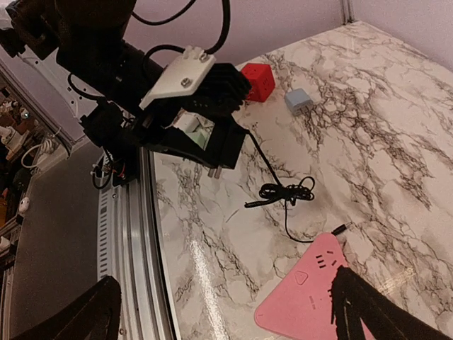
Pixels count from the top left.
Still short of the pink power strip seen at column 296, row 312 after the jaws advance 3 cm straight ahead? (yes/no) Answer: Yes
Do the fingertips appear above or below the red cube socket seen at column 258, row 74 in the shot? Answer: Below
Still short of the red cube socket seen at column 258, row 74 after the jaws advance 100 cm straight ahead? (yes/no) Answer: No
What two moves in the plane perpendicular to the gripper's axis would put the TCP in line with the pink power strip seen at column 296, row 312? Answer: 7.8 cm right; 14.1 cm down
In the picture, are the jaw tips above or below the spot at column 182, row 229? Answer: Below
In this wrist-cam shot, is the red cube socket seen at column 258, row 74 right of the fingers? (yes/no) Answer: Yes
